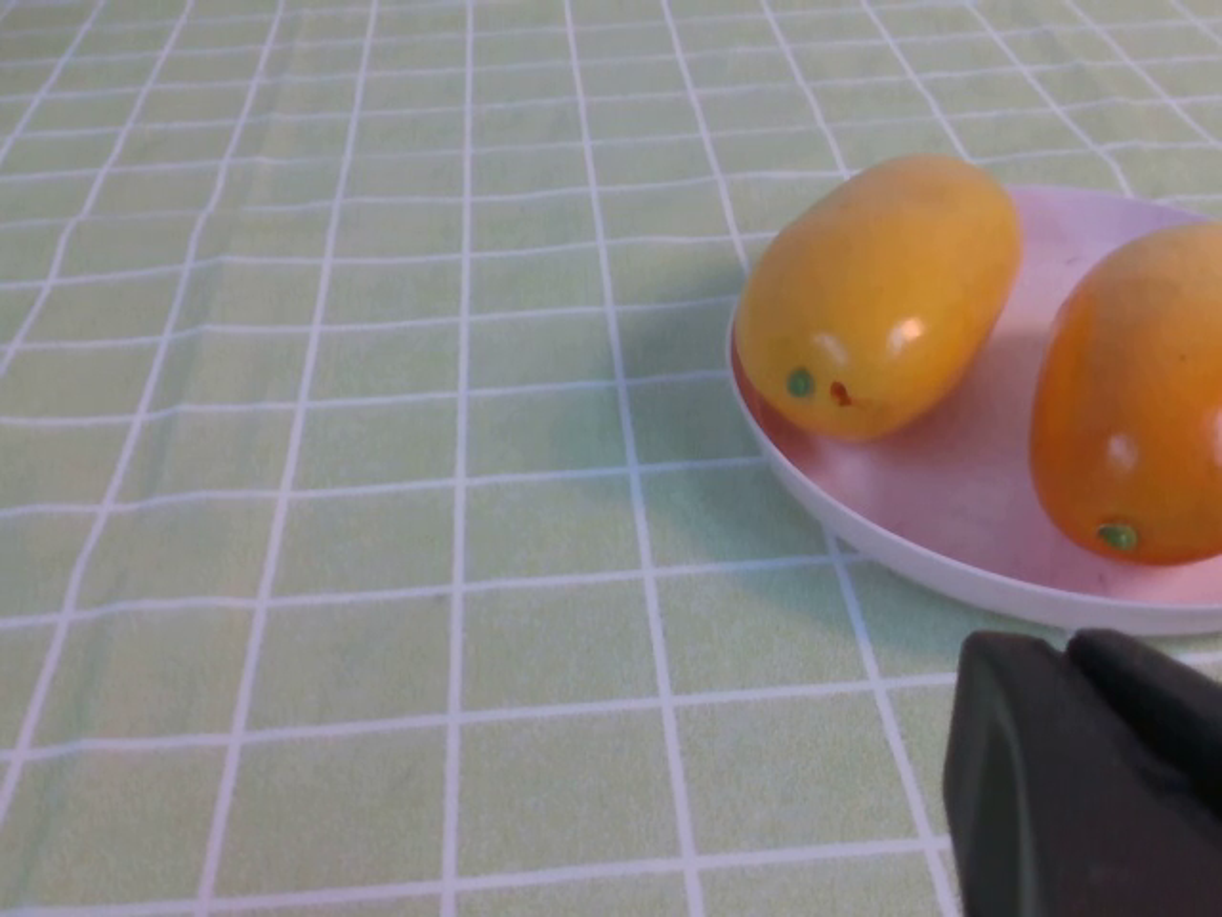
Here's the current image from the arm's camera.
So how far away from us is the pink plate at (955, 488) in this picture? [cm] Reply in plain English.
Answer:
The estimated depth of the pink plate at (955, 488) from the camera is 30.1 centimeters.
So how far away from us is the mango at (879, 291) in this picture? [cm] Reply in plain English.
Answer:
The estimated depth of the mango at (879, 291) from the camera is 27.0 centimeters.
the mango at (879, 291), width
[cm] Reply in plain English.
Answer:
The true width of the mango at (879, 291) is 5.7 centimeters.
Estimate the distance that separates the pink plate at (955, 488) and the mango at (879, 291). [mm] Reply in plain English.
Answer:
In the real scene, the pink plate at (955, 488) and the mango at (879, 291) are separated by 62 millimeters, point to point.
